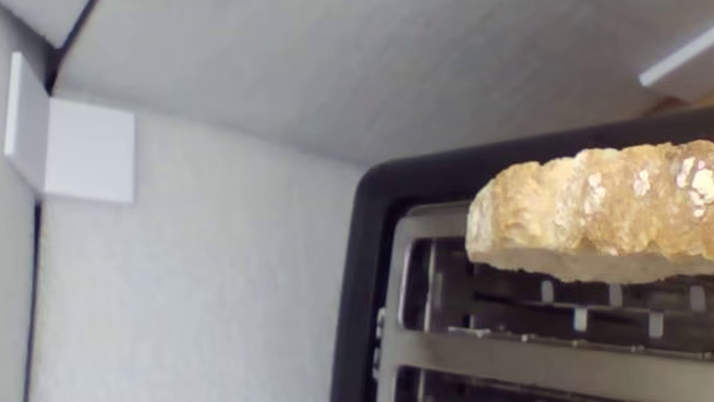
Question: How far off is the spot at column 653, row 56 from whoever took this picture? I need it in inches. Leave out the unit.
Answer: 25

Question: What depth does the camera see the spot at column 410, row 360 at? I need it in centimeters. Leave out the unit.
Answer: 48

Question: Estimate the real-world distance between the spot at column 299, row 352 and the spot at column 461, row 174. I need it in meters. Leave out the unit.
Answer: 0.23

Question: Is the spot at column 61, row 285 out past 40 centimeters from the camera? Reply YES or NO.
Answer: YES

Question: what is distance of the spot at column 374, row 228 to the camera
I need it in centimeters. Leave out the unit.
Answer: 53

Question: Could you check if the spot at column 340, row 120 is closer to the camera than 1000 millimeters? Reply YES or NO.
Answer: YES

